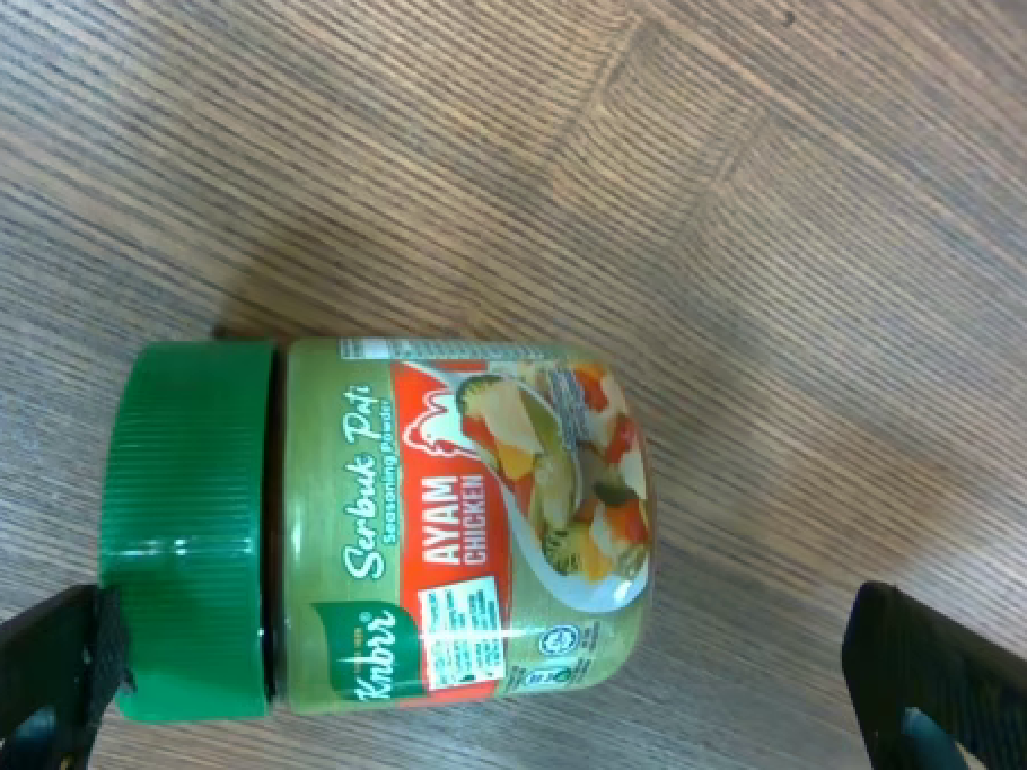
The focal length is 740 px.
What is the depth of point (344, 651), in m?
0.113
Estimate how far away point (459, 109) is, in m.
0.155
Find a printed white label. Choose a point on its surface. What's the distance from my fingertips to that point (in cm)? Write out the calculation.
Where the fingertips would meet: pixel (474, 624), depth ≈ 9.5 cm
Printed white label: pixel (463, 604), depth ≈ 11.5 cm
Ahead = object depth - fingertip depth = 11.5 - 9.5 = 2.0 cm
Right of the fingertips ≈ -0.2 cm
Down from the fingertips ≈ 0.4 cm
Straight-line distance = √(ahead² + right² + down²) = √(2.0² + (-0.2)² + 0.4²) = 2.0 cm
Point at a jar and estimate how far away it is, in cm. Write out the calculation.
Location: (378, 520)
Edges: (99, 533), (654, 519)
Size in the image = √((654 - 99)² + (533 - 519)²) = 555 px
True size ≈ 8.8 cm
Depth = focal length × true size / size in the image = 740 × 8.8 / 555 = 11.7 cm
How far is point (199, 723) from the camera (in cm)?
18.3
